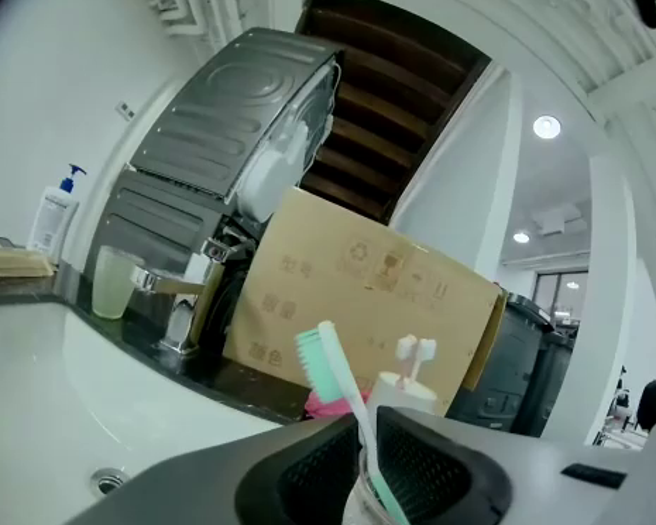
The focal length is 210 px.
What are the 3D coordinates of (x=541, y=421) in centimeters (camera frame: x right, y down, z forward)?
(126.9, 93.3, 65.5)

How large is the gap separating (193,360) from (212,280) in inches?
4.75

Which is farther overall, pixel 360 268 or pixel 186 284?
pixel 360 268

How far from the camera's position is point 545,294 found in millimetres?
4434

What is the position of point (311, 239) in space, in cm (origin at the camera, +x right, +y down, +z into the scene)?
(-2.9, -4.0, 37.6)

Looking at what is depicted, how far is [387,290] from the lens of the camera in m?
0.38

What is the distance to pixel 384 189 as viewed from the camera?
179.9 centimetres

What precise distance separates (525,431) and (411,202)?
197.4 cm

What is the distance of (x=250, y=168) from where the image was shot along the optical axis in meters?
0.68

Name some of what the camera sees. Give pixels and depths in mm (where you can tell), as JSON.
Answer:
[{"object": "cup", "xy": [402, 394], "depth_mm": 191}, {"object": "mint-green toothbrush", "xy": [332, 363]}]

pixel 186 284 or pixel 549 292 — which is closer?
pixel 186 284

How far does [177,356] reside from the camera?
0.27 meters

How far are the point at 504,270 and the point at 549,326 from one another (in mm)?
6227

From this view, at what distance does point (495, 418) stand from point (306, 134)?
148.4 centimetres

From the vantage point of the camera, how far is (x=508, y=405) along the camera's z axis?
60.7 centimetres

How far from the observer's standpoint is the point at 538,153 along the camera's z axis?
8.494 ft

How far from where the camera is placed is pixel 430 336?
1.221ft
